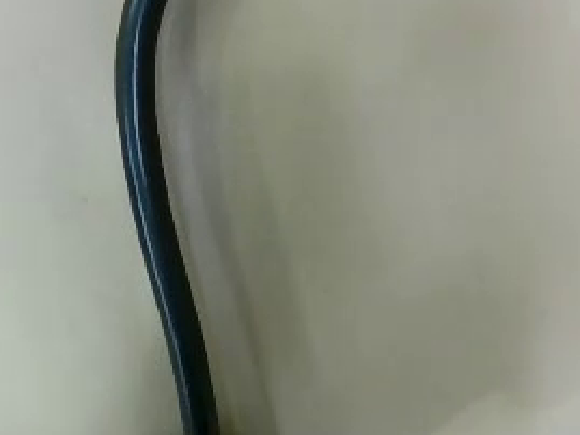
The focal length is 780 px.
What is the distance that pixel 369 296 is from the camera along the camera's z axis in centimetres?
14.5

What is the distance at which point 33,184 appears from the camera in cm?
13.6

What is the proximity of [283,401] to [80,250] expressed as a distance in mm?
49

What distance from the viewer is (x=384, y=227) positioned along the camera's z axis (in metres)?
0.141

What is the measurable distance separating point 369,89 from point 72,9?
0.053 meters

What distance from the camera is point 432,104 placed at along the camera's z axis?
13.6 cm

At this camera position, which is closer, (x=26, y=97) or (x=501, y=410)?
(x=26, y=97)

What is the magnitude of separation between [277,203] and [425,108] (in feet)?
0.103

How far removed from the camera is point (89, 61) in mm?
131

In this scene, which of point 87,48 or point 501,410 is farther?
point 501,410

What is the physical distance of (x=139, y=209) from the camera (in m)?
0.131

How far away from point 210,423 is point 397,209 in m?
0.052

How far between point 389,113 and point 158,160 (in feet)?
0.134

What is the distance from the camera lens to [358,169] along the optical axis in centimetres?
13.8

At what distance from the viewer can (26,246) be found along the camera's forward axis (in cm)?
13.9

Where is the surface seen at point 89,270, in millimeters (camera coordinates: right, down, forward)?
(-37, 10, 141)

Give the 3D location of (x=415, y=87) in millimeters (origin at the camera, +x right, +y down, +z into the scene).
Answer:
(22, -23, 135)

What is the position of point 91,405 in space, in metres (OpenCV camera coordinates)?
(-0.039, 0.037, 0.148)

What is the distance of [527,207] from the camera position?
0.142 m

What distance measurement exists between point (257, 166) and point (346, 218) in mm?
18
